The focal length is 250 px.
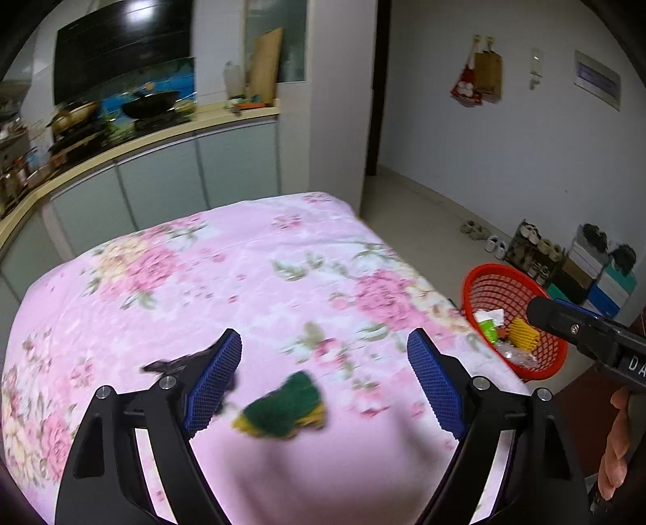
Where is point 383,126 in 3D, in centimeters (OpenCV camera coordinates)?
(60.1, -139.5, 212.0)

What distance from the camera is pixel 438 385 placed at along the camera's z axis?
0.077 m

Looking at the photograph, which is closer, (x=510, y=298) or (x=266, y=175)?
(x=510, y=298)

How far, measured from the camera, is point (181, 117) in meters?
0.951

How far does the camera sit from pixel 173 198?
3.055 ft

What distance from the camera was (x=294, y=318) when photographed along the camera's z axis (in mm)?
240

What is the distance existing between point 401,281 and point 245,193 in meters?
1.060

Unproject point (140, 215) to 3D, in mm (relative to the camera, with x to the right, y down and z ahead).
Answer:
(-800, -231, 866)

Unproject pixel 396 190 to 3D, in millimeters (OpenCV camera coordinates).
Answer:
(678, -706, 2129)

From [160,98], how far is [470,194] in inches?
85.98

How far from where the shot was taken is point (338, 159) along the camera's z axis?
101.5 centimetres

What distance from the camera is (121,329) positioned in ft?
0.674

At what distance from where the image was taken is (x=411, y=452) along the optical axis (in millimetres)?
143

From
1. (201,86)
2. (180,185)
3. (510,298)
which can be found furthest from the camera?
(201,86)

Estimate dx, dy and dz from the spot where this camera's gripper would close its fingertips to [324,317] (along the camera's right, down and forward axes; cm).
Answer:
(0.2, 1.3, 11.1)

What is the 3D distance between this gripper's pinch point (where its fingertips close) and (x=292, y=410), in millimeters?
63

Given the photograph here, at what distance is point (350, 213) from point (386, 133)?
219.7 centimetres

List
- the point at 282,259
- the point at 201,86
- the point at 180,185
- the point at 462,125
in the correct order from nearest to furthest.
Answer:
the point at 282,259 → the point at 180,185 → the point at 201,86 → the point at 462,125

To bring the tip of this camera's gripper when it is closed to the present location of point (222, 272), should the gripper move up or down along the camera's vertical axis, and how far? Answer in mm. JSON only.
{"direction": "up", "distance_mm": 29}

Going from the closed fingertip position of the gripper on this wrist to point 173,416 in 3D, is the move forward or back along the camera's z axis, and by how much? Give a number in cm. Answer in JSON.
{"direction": "back", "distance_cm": 7.7}

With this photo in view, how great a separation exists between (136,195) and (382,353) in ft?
3.596

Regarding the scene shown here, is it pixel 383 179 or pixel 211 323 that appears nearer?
pixel 211 323

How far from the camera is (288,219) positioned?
0.375 meters

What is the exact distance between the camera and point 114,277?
254mm

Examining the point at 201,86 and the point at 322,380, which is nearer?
the point at 322,380

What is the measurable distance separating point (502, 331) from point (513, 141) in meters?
1.690

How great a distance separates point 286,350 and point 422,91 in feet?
7.453
